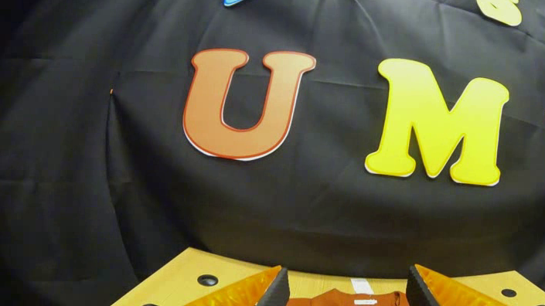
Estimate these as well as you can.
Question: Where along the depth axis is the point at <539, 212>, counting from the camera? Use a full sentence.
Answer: The point at <539, 212> appears at a camera distance of 38.5cm.

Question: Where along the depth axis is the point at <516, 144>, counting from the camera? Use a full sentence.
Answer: The point at <516, 144> appears at a camera distance of 41.5cm.

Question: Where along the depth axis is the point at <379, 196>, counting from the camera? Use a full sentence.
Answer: The point at <379, 196> appears at a camera distance of 51.6cm.

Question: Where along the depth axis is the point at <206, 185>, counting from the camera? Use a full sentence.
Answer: The point at <206, 185> appears at a camera distance of 62.7cm.

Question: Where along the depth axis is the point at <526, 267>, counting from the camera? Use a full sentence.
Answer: The point at <526, 267> appears at a camera distance of 41.9cm.

